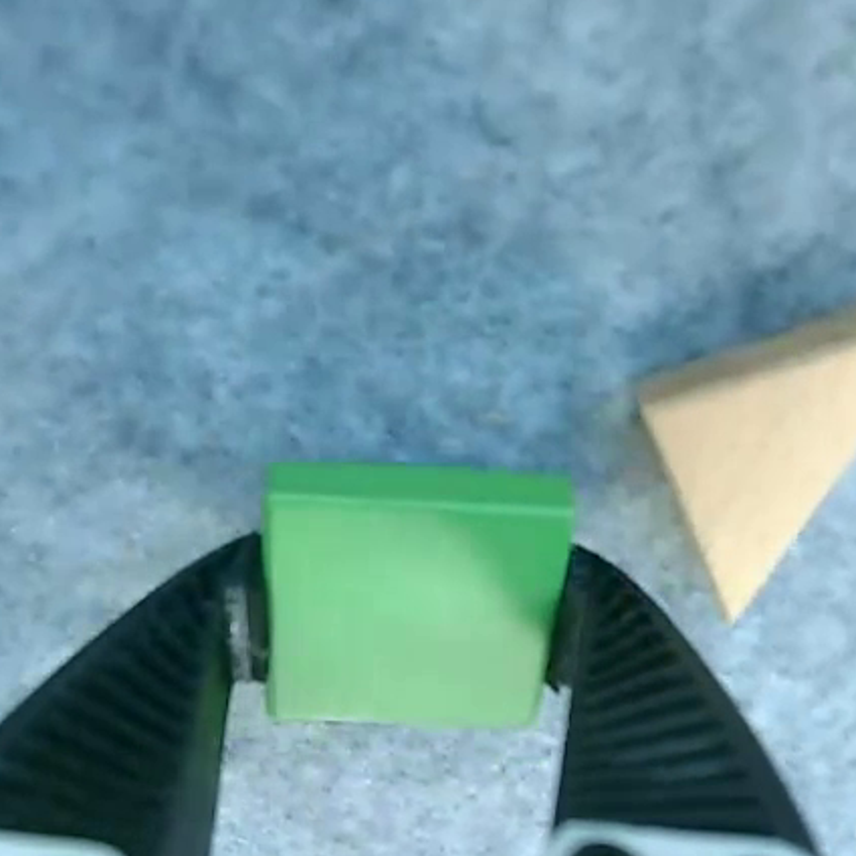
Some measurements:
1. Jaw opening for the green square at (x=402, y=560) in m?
0.035 m
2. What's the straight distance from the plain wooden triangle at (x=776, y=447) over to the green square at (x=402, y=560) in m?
0.047 m
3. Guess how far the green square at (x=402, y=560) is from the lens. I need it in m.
0.107 m
